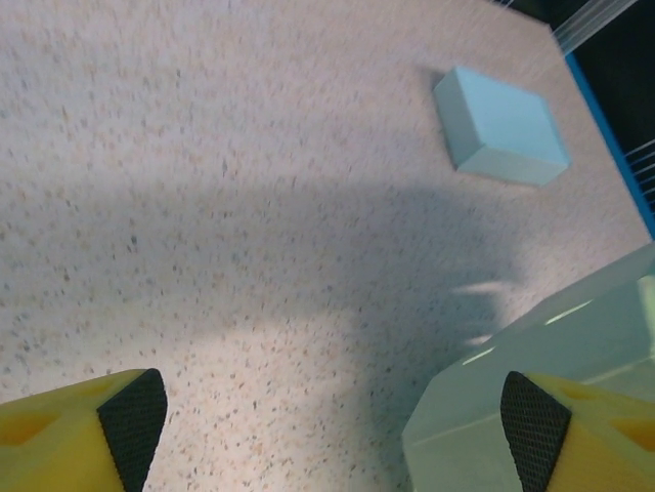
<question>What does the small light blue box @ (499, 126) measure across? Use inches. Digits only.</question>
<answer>6.6</answer>
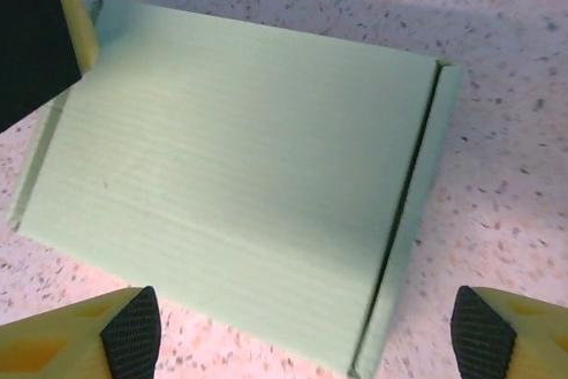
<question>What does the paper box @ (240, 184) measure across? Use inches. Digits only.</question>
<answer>4.0</answer>
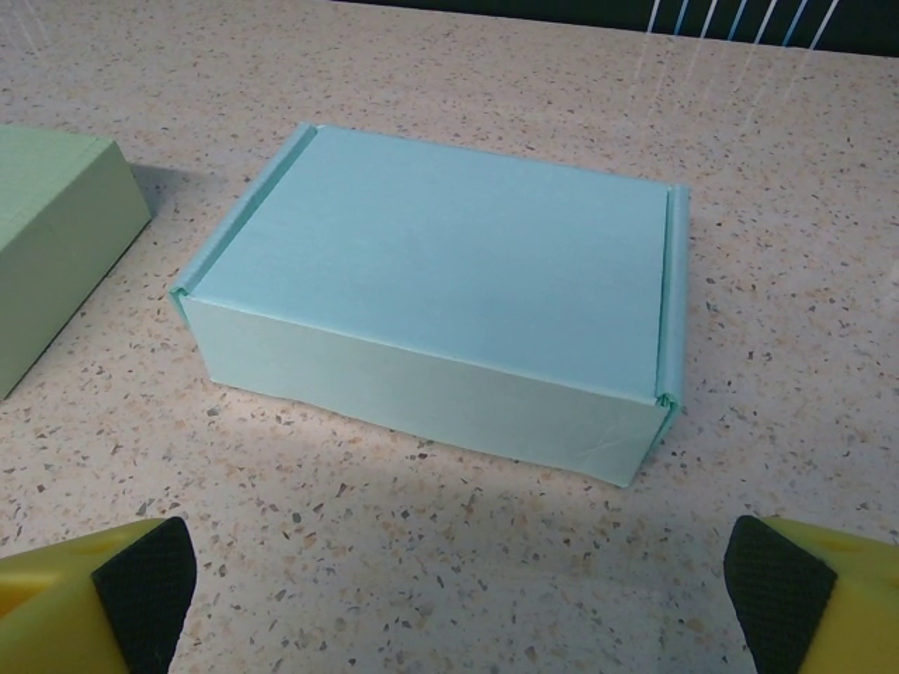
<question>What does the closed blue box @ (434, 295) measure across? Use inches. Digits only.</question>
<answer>6.0</answer>
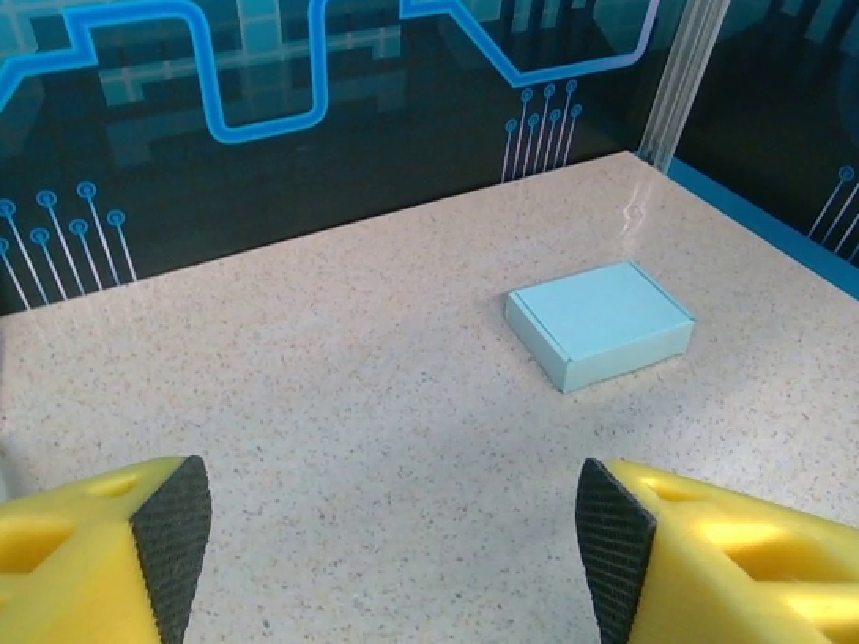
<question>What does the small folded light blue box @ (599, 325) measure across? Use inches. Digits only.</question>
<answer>4.5</answer>
